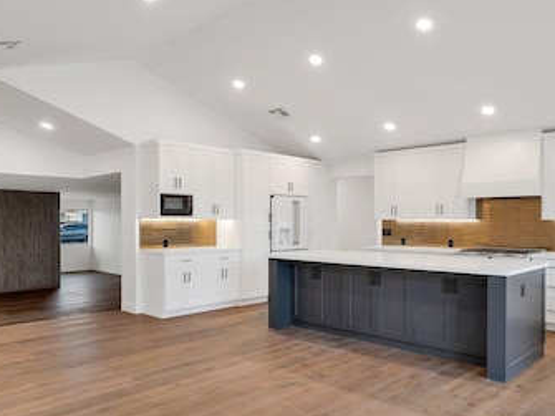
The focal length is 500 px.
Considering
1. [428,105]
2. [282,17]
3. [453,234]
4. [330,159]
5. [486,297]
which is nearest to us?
[486,297]

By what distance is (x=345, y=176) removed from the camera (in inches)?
345

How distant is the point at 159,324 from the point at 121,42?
11.1 ft

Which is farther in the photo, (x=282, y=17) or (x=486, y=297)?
(x=282, y=17)

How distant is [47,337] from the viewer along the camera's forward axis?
18.5 ft

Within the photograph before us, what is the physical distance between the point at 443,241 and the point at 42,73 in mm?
5887

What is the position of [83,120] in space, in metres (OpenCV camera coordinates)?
(-2.48, -1.12, 6.53)

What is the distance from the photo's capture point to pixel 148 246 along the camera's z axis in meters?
7.22

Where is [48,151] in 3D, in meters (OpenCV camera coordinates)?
(-3.57, -0.87, 7.95)

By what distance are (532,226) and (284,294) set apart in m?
3.42

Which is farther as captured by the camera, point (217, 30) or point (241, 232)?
point (241, 232)

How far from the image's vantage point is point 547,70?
16.1 ft

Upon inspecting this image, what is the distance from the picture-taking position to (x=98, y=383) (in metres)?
3.98

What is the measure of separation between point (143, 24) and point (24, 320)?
4.25 m

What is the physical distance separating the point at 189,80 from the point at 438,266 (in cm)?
452

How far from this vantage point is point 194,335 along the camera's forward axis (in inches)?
221

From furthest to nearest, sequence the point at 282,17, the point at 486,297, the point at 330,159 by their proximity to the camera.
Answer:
the point at 330,159
the point at 282,17
the point at 486,297

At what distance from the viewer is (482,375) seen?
4008mm

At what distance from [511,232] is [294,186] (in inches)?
137

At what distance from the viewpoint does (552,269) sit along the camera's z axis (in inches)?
219

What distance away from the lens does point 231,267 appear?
7500mm

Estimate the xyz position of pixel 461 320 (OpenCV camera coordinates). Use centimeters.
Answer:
(167, 103, 439)

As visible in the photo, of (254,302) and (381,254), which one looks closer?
(381,254)
